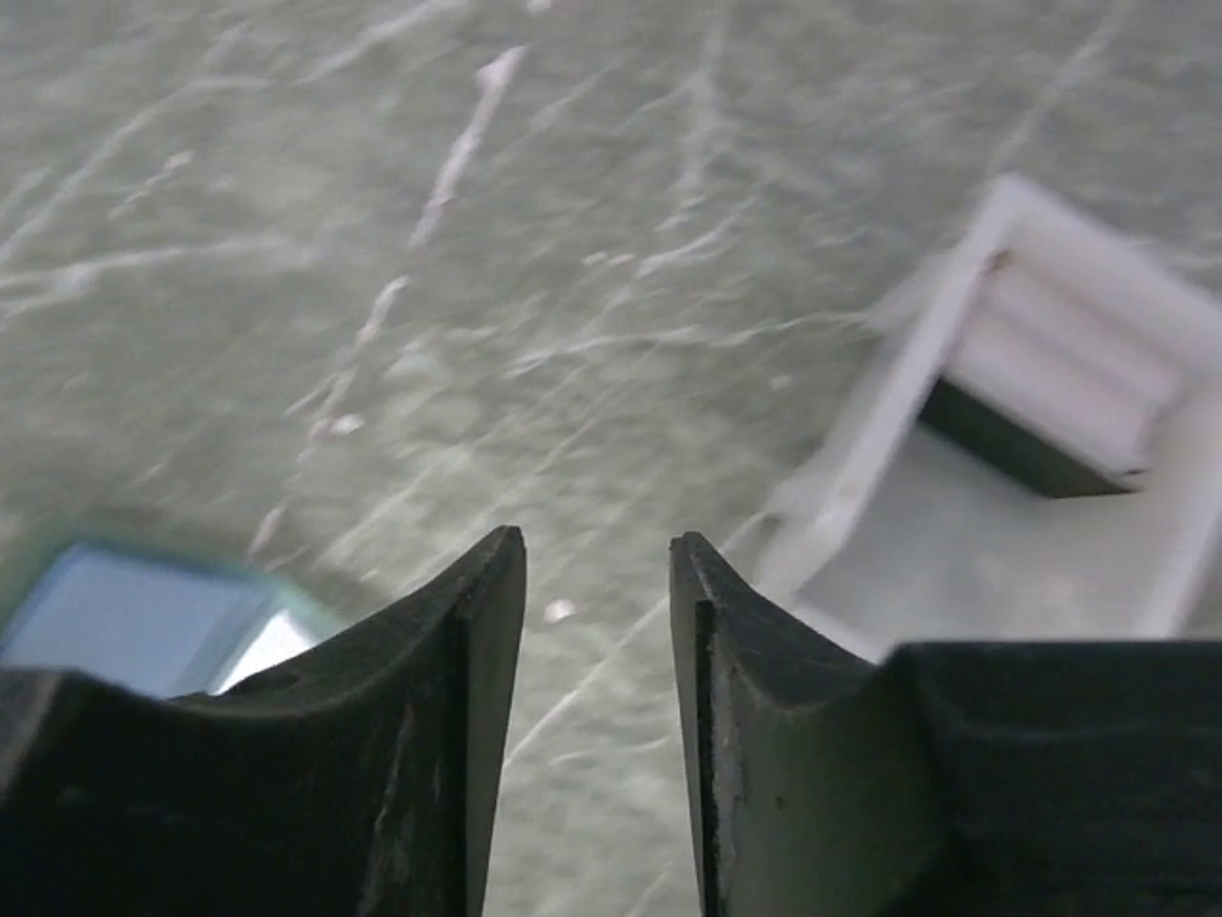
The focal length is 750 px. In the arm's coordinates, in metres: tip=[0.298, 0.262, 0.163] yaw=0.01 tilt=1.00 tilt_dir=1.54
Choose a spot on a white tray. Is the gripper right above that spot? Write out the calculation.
White tray: pixel (888, 392)
Where the gripper would land: (591, 540)
Gap right in the image ≈ 0.093 m
Gap up in the image ≈ 0.047 m
Image right, in the arm's axes = (cos(yaw), sin(yaw)) = (cos(0.01), sin(0.01)) = (1.000, 0.010)
Image up, in the arm's axes = (-sin(yaw), cos(yaw)) = (-0.010, 1.000)
Move = gap right × image right + gap up × image up = 0.093 × (1.000, 0.010) + 0.047 × (-0.010, 1.000) = (0.093, 0.048) m
Target = tip + move = (0.298, 0.262) + (0.093, 0.048) = (0.391, 0.310) m
Length of the move = √(0.093² + 0.048²) = 0.105 m
Lined up (within 0.02 m)? 0.105 ≥ 0.02, so no
